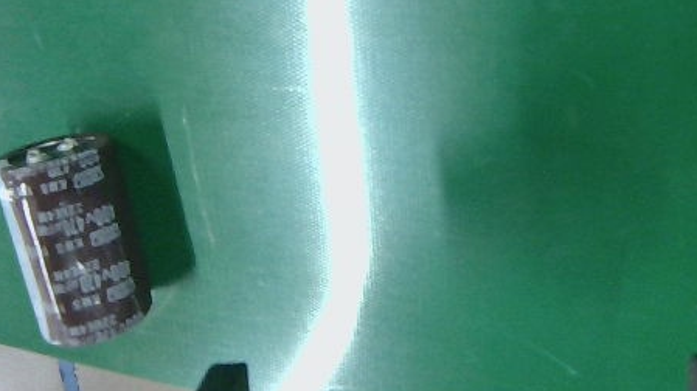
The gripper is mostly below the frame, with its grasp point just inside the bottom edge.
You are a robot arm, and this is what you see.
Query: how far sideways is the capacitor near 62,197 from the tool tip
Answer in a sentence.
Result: The horizontal offset in the image from the tool tip to the capacitor near 62,197 is 10.4cm left.
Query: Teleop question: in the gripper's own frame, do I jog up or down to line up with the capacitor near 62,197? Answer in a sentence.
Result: In gripper coordinates, the vertical direction toward the capacitor near 62,197 is up.
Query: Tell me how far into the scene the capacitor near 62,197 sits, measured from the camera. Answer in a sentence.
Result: From the lens, the capacitor near 62,197 is about 18.9cm away.
